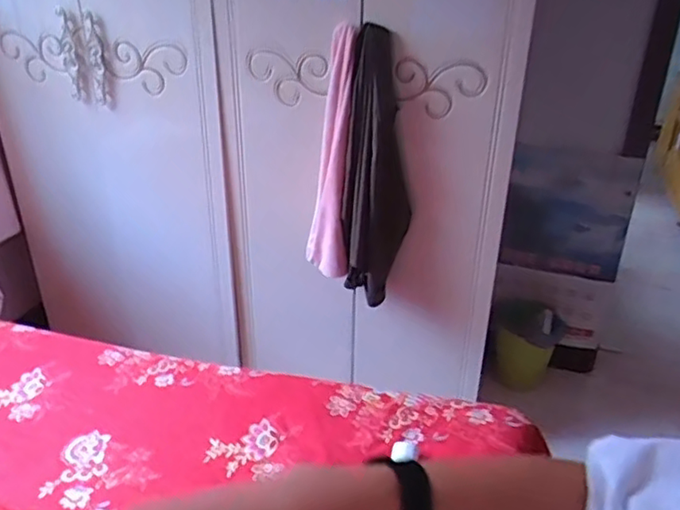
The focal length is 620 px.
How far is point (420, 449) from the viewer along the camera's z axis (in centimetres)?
122.4

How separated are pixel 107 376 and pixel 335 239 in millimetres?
638

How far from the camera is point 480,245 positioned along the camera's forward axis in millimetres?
1579

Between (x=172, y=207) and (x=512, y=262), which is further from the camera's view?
(x=512, y=262)

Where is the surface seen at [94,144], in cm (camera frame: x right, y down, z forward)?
(-71.4, -32.2, 181.4)

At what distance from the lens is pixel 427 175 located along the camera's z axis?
1.522 m

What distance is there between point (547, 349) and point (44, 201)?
1.739 meters

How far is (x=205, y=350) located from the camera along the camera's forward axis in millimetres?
2083

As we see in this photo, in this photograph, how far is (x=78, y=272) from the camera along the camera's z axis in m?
2.071

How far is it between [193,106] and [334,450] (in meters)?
0.962

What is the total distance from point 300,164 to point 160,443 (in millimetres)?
751

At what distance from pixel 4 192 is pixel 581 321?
6.407 feet

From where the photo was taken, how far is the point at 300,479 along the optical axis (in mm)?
390

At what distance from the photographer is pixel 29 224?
79.51 inches

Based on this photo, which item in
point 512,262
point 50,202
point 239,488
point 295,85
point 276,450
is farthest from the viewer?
point 512,262

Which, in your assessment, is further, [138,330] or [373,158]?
[138,330]

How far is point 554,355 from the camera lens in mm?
2199

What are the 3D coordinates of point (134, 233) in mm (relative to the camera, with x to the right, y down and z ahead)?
(-637, -65, 1940)

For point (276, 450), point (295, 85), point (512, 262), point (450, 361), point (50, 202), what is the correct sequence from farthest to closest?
point (512, 262), point (50, 202), point (450, 361), point (295, 85), point (276, 450)

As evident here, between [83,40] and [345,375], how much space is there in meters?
1.195

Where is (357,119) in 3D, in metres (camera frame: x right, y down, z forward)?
(0.044, -0.331, 1.526)

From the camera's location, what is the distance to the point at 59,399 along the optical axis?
54.81 inches

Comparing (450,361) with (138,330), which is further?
(138,330)
